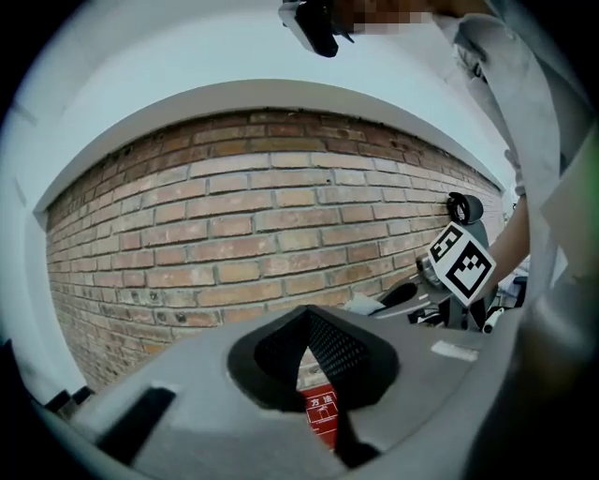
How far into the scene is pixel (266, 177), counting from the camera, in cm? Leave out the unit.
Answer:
36.6
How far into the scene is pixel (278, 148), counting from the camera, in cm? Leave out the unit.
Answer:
37.7
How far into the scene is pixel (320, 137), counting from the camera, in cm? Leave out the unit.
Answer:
40.5
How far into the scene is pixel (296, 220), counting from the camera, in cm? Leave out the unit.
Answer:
37.4
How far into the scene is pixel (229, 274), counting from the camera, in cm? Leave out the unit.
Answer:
33.4
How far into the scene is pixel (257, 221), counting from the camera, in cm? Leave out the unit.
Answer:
35.6
